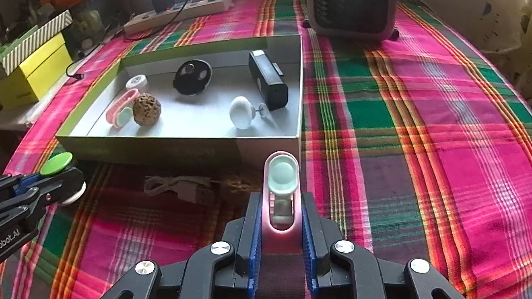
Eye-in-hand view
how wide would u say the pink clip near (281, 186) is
1.8 cm
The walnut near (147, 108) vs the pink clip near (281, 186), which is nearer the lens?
the pink clip
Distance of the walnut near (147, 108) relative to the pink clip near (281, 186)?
16.1 cm
